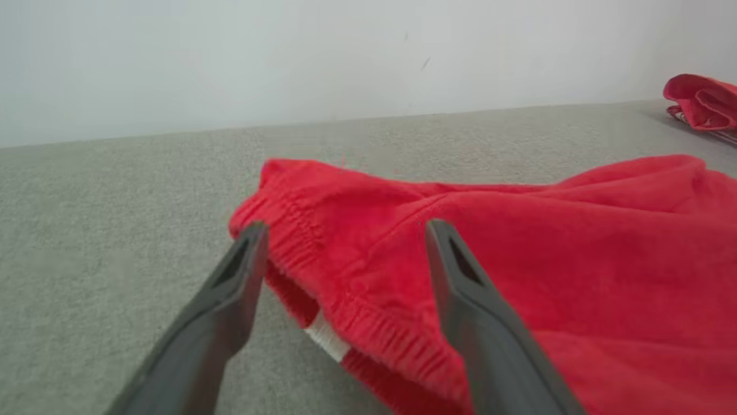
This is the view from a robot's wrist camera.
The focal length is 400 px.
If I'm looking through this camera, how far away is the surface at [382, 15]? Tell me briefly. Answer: The camera depth at the surface at [382, 15] is 0.465m.
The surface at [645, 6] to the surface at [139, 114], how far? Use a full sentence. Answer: Measured in 3D, the distance from the surface at [645, 6] to the surface at [139, 114] is 0.711m.
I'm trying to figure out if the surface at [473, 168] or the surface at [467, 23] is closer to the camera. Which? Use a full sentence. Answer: From the camera's viewpoint, the closer of the surface at [473, 168] and the surface at [467, 23] is the surface at [473, 168].
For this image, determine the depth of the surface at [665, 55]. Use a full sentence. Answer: From where the picture was taken, the surface at [665, 55] is about 0.665m away.
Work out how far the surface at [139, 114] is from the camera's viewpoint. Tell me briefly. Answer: The surface at [139, 114] appears at a camera distance of 0.420m.
